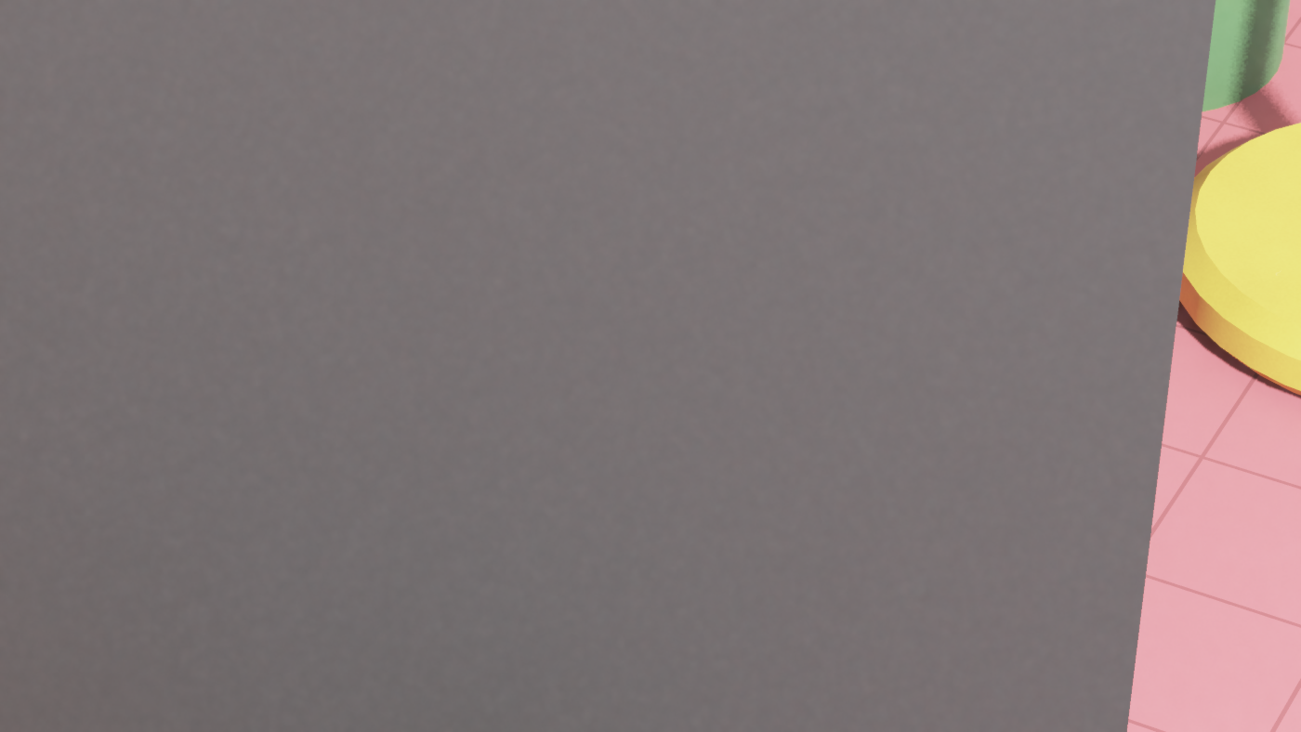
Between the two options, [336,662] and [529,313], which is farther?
[336,662]

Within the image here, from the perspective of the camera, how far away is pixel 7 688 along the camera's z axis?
1.858 ft

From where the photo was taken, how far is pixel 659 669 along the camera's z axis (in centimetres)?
55.6

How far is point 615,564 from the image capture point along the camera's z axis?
544 millimetres

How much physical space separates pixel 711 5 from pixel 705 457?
0.257ft

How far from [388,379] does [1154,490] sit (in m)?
0.12

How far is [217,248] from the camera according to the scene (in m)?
0.51

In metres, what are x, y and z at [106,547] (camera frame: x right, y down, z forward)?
(-0.084, 0.028, 0.548)

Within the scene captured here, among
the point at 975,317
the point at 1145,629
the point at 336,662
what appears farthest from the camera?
the point at 1145,629

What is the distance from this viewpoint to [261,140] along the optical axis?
0.50 m

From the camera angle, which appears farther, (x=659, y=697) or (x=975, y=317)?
(x=659, y=697)

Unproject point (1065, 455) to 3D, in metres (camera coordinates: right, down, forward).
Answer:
(0.062, 0.013, 0.526)

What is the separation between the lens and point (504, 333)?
0.52 metres

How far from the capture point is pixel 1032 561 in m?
0.54

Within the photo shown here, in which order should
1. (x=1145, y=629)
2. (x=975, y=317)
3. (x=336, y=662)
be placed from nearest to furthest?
(x=975, y=317), (x=336, y=662), (x=1145, y=629)

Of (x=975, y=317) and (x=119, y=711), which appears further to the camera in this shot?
(x=119, y=711)

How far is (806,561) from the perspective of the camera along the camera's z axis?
1.776ft

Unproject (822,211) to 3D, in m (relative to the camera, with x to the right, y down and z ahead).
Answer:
(0.025, -0.022, 0.503)

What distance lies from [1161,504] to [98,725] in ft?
0.93

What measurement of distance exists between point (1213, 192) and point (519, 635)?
334 millimetres

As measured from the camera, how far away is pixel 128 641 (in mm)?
559

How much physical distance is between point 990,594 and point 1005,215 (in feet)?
0.23

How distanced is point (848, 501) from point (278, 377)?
0.09m
